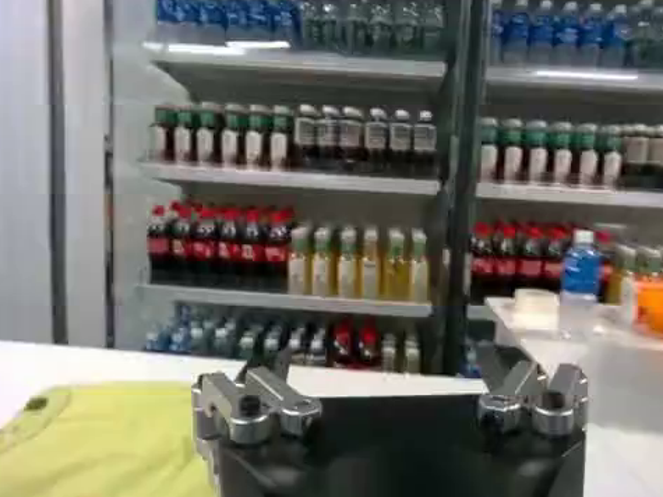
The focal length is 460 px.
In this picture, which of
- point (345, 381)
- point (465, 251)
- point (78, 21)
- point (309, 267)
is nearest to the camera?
point (345, 381)

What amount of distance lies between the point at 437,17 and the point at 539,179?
1.837 ft

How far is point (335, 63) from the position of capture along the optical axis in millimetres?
1310

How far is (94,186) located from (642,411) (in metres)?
2.118

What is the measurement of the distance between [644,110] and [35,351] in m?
1.678

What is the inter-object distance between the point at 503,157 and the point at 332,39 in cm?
60.8

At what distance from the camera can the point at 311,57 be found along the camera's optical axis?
4.316ft

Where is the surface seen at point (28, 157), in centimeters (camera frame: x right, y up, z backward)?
(-128.9, 39.0, -206.4)

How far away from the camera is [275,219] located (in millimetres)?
1377

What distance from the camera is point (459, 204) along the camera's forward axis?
116.6 centimetres

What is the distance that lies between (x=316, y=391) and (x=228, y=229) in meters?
0.902

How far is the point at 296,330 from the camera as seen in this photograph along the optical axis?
1463 millimetres

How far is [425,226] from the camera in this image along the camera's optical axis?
61.67 inches

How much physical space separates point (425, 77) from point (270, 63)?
0.448m

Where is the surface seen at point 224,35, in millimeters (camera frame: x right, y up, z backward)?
(-315, 631, -1391)

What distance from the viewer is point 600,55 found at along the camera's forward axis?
128.2cm

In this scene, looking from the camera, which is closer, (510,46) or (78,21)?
(510,46)

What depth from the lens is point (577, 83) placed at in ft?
4.085

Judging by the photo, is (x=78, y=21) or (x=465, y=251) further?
(x=78, y=21)

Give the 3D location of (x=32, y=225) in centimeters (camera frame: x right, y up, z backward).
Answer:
(-128.9, 9.8, -208.6)

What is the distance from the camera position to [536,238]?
51.34 inches

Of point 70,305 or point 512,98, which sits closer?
point 512,98

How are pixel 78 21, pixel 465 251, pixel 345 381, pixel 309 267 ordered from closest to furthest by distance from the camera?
pixel 345 381 < pixel 465 251 < pixel 309 267 < pixel 78 21
